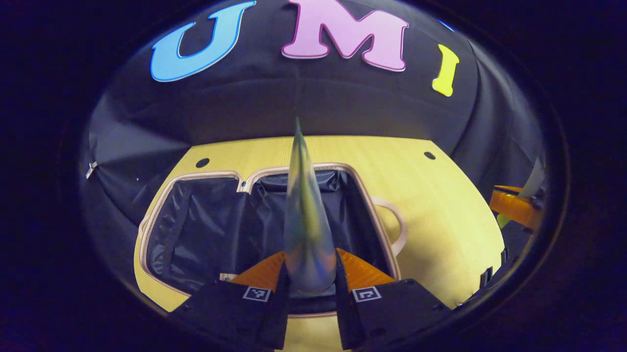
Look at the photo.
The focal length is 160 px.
Q: From the camera, how far is the spot at (359, 145)?
A: roughly 543 mm
Q: I need to know which is nearer the camera, the spot at (219, 78) or the spot at (393, 76).
A: the spot at (219, 78)
Q: What's the camera's distance to the spot at (340, 276)?
A: roughly 84 mm
Q: Distance from the spot at (359, 145) to the spot at (424, 206)?
A: roughly 328 mm
Q: Say the depth of the spot at (424, 206).
A: roughly 342 mm
Q: Relative to the camera, is the spot at (401, 84) nearer than the spot at (420, 144)?
A: yes
Q: In three-dimensional space, how far apart are the spot at (393, 76) and the spot at (401, 84)?
A: roughly 51 mm
